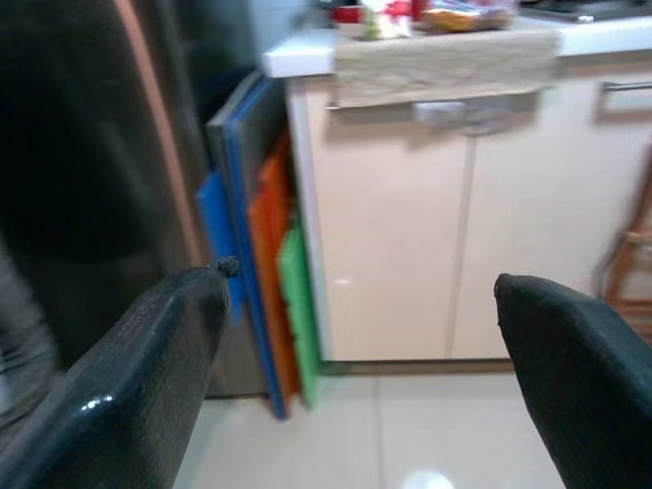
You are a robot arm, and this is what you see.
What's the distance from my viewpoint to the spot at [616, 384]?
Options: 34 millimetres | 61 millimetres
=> 61 millimetres
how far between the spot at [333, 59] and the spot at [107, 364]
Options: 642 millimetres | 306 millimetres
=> 642 millimetres
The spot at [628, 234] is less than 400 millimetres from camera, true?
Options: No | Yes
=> No
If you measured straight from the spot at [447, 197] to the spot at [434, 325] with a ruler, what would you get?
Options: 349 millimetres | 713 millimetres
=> 349 millimetres
